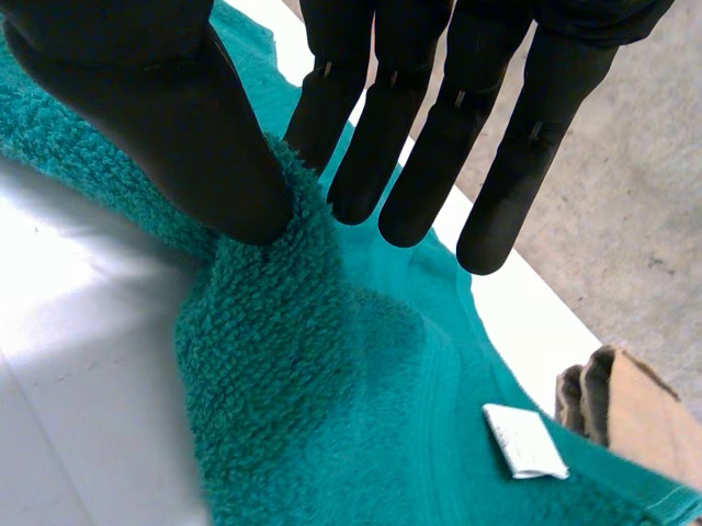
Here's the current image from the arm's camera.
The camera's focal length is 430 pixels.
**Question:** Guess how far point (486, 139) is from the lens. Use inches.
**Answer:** Its depth is about 22.4 in.

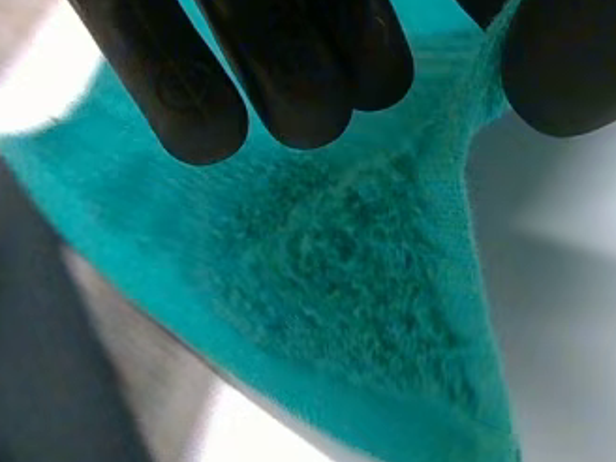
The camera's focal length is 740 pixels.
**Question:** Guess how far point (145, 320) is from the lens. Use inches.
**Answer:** Its depth is about 10.3 in.

